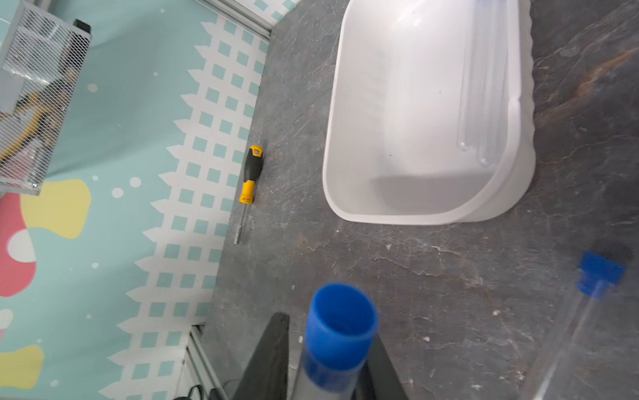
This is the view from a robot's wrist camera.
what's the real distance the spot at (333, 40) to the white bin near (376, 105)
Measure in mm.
197 millimeters
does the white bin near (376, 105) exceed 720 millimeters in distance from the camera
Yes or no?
No
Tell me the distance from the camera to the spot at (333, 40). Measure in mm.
435 millimeters
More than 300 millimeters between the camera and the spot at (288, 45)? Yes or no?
Yes
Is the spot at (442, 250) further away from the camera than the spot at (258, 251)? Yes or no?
No
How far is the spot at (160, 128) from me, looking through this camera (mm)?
616 millimeters
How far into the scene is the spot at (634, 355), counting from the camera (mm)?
149 millimeters
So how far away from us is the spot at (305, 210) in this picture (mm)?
402 millimeters
